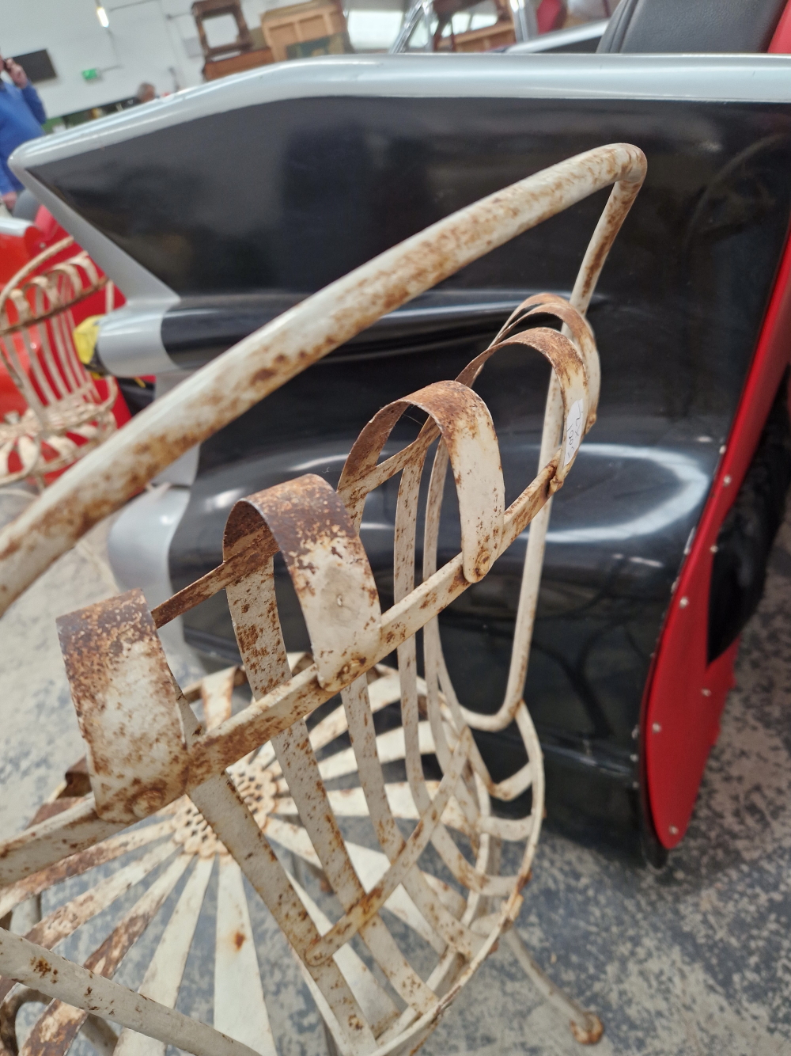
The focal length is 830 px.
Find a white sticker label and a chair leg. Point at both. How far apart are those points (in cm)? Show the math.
White sticker label: at (573, 431), depth ≈ 39.2 cm
Chair leg: at (557, 996), depth ≈ 72.4 cm
Gap in the image plane ≈ 45.6 cm
Depth gap = 72.4 − 39.2 = 33.2 cm
Total distance = √(gap in the image plane² + depth gap²) = √(45.6² + 33.2²) = 56.4 cm
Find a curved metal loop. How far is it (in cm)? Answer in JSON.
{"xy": [318, 571], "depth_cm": 28.9}
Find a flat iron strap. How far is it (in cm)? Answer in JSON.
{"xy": [125, 708], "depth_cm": 27.5}
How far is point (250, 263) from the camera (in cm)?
85.5
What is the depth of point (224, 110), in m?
0.75
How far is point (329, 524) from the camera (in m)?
0.29
